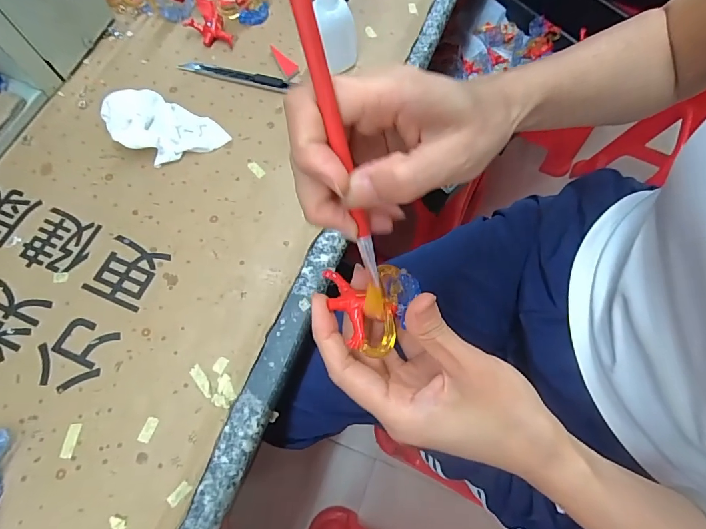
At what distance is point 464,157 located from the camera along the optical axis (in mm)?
178

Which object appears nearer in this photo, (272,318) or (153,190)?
(272,318)

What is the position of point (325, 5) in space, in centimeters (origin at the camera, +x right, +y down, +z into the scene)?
(-2.2, -20.9, 32.5)

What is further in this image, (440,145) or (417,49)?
(417,49)

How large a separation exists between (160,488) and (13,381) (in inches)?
5.16

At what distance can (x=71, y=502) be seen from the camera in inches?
10.64

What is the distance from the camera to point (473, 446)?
7.64 inches

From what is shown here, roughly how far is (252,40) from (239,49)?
1.6 cm

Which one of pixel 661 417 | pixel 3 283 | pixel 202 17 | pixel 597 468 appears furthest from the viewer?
pixel 202 17

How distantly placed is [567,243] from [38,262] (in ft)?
1.488

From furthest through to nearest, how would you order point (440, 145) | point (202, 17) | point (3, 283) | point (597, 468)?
point (202, 17)
point (3, 283)
point (597, 468)
point (440, 145)

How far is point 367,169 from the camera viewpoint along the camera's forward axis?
0.563ft

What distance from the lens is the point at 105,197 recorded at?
343 millimetres

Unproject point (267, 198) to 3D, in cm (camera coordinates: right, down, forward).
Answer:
(-7.1, -5.5, 34.1)

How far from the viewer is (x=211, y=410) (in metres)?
0.289

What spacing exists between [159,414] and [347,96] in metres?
0.250

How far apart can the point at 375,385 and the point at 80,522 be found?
21.7 centimetres

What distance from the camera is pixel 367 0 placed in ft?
1.347

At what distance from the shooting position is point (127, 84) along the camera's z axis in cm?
38.6

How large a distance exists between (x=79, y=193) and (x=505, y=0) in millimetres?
776

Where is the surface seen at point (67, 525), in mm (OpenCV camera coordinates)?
(-179, 164, 266)

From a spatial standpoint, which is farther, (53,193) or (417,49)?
(417,49)

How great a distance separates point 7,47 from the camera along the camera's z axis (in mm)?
341
